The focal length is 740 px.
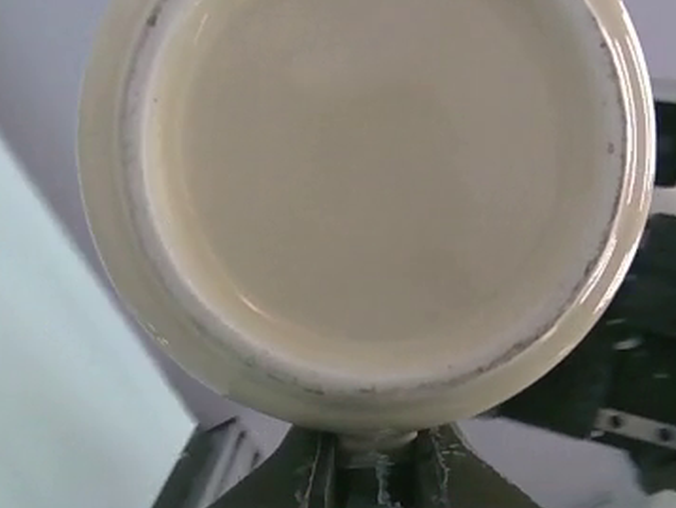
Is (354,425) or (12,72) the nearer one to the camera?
(354,425)

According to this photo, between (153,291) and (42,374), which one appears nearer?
(153,291)

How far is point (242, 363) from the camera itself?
0.354ft

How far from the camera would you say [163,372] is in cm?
73.3

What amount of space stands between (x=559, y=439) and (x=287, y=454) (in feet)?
2.560

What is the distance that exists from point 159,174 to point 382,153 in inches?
1.26

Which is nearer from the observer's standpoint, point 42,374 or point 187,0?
point 187,0

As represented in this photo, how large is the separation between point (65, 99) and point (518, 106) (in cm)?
70.4

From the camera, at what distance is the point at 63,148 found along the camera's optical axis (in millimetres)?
748

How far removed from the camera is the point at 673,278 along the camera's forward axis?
284 mm

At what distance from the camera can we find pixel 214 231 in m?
0.111

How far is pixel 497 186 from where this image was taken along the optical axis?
10.9 cm

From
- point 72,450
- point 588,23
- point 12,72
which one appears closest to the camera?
point 588,23

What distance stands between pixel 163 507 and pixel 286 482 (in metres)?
0.562

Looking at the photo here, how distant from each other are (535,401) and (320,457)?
216mm

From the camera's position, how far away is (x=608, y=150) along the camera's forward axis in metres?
0.105

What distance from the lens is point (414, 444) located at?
0.112 metres

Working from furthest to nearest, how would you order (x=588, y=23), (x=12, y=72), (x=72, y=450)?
1. (x=12, y=72)
2. (x=72, y=450)
3. (x=588, y=23)

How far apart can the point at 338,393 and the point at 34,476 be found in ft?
1.465

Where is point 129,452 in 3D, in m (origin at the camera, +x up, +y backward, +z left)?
(-0.163, -0.604, 0.170)

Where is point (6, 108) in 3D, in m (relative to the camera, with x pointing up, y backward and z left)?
(0.138, -0.741, 0.317)

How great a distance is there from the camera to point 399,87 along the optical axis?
0.108 meters

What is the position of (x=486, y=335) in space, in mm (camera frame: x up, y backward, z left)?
(-12, -108, -22)
